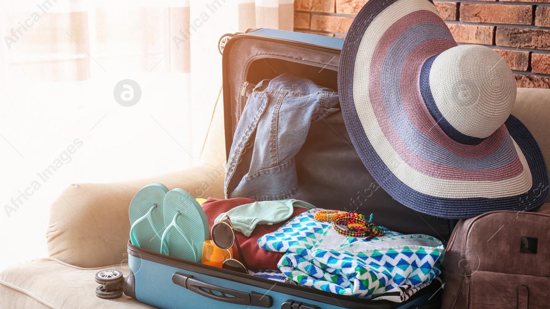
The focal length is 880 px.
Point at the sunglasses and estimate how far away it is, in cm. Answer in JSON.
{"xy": [228, 243], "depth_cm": 188.7}
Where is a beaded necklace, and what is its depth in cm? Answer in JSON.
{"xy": [351, 223], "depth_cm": 195.2}
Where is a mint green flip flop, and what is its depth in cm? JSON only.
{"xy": [184, 227], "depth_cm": 191.0}
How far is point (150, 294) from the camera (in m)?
1.94
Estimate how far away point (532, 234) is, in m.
1.70
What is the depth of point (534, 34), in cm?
263.1
